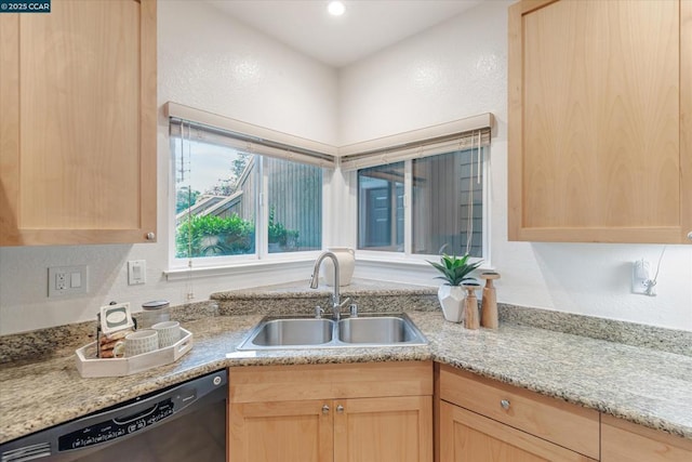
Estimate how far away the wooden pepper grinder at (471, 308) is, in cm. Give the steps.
Opposite edges: (471, 282), (471, 329)
Physical size ≈ 23.3 cm
Size in the image = 329 - 282 = 47 px
Focal length ≈ 320 px
Depth = focal length * physical size / size in the image = 320 * 23.3 / 47 = 158.6 cm
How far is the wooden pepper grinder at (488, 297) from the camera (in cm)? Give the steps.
Opposite edges: (490, 271), (489, 329)
Physical size ≈ 28.8 cm
Size in the image = sqrt((490 - 489)^2 + (329 - 271)^2) = 58 px
Depth = focal length * physical size / size in the image = 320 * 28.8 / 58 = 158.9 cm
